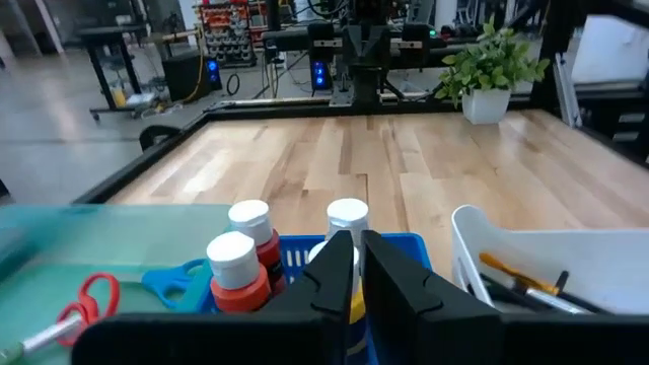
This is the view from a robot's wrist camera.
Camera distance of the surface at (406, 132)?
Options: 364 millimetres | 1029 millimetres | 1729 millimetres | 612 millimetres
612 millimetres

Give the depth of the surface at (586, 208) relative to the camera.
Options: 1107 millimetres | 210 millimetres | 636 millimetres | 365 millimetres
365 millimetres

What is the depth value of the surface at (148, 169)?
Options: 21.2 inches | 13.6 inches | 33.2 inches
21.2 inches

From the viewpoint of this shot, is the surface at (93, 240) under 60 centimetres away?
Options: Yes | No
Yes

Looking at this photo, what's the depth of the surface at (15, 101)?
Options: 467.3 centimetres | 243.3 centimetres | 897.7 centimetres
467.3 centimetres

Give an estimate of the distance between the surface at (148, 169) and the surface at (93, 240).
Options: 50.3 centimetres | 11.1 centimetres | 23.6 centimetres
23.6 centimetres

